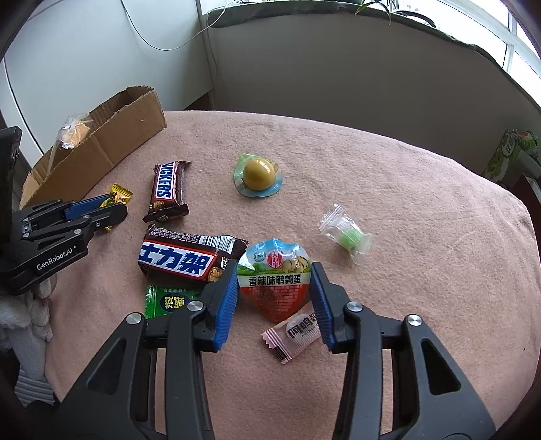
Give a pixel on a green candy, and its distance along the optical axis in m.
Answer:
[169,301], 0.113 m

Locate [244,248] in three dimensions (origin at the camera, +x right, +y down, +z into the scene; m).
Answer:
(-0.017, 0.022, 0.132)

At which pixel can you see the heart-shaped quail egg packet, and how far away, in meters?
[274,281], 0.108 meters

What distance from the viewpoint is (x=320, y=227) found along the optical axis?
133mm

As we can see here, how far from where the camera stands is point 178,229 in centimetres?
15.1

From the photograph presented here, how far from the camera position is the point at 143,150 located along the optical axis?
8.91 inches

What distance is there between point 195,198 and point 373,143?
189mm

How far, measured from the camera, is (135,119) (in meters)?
0.20

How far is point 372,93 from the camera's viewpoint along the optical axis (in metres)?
0.49

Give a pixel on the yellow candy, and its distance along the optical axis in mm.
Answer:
(118, 195), 169 mm

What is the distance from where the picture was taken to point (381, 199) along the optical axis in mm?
154

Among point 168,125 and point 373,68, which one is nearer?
point 168,125

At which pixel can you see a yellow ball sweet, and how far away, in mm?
(259,176), 159 mm

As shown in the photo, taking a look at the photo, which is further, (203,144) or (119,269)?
(203,144)

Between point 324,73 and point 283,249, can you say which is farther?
point 324,73

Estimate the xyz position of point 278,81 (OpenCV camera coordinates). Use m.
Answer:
(0.021, -0.430, 0.578)

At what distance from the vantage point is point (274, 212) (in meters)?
0.15

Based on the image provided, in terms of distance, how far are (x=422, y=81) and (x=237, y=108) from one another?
65.8 cm

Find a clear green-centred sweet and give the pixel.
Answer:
(347, 235)

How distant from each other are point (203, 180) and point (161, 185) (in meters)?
0.04

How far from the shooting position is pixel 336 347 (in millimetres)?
61

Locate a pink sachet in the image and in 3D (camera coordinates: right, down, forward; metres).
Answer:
(298,333), at (0.015, 0.068, 0.103)

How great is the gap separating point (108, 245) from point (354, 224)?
0.20 metres
